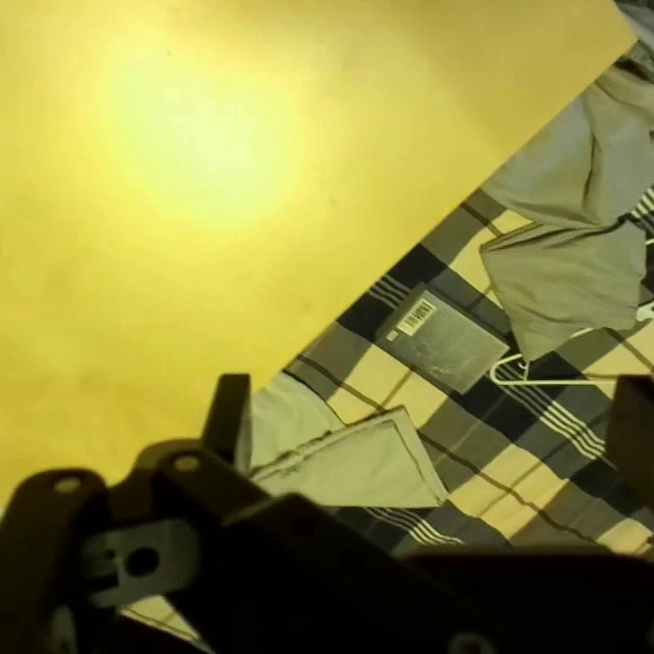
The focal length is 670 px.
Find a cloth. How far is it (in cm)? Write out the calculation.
Position in the image: (564, 273)
Edge pixels: (501, 303), (644, 255)
Span in pixels = √((644 − 501)² + (303 − 255)²) = 151 px
Physical span ≈ 19.8 cm
Distance from the camera = focal length × physical span / span in pixels = 670 × 19.8 / 151 = 87.9 cm
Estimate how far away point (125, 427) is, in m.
0.501
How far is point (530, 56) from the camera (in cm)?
38.5
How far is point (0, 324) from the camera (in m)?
0.449
